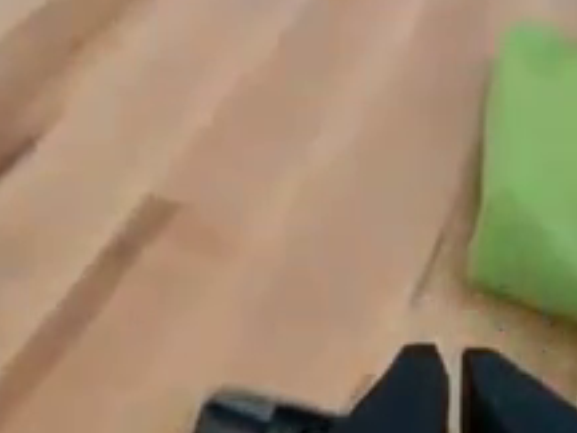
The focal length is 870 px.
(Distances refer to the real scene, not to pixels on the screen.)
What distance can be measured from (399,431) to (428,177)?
0.243 meters

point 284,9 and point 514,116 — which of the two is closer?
point 514,116

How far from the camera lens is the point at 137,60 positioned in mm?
346

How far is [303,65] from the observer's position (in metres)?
0.355

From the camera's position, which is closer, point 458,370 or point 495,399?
point 495,399

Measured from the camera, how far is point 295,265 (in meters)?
0.282

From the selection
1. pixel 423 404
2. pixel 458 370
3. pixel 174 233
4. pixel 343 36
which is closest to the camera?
pixel 423 404

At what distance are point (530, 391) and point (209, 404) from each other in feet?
0.525

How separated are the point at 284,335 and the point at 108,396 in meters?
0.054

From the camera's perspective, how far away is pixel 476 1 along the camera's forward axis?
0.399 m

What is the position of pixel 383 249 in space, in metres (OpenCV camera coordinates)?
(0.032, 0.011, 0.290)

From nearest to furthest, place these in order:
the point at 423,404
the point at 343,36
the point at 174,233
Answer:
1. the point at 423,404
2. the point at 174,233
3. the point at 343,36

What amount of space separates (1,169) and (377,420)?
24.6 cm

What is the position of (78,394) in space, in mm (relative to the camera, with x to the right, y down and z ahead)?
(-57, 49, 245)

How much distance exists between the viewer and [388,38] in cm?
37.2

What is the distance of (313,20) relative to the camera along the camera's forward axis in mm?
376

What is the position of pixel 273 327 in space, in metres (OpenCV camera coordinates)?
(-0.004, 0.034, 0.265)

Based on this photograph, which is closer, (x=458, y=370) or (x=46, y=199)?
(x=458, y=370)

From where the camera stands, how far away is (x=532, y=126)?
12.19 inches

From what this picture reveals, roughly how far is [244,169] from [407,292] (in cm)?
7.5

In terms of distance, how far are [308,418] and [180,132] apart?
128 millimetres

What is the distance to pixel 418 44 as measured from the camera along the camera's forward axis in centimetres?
37.1

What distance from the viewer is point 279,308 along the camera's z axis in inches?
10.63
